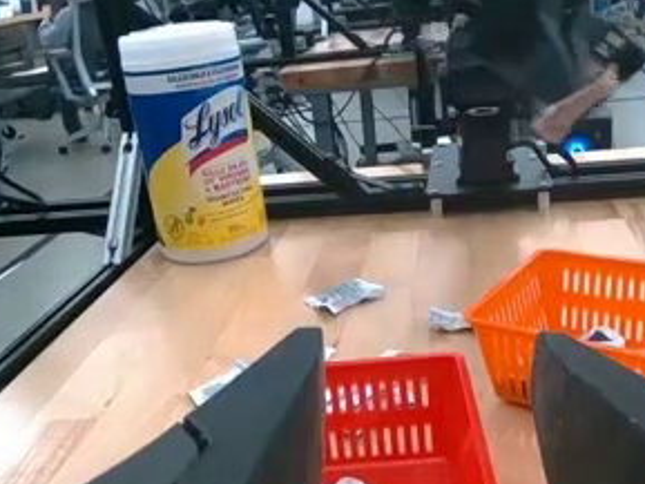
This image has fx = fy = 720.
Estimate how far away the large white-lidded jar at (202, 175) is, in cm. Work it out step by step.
True size ≈ 22.5 cm
Endpoints: (174, 23), (219, 260)
Size in pixels = √((219 - 174)² + (260 - 23)²) = 241 px
Depth = focal length × true size / size in pixels = 720 × 22.5 / 241 = 67.2 cm
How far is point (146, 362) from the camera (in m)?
0.542
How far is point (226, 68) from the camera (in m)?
0.666
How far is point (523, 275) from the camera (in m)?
0.480
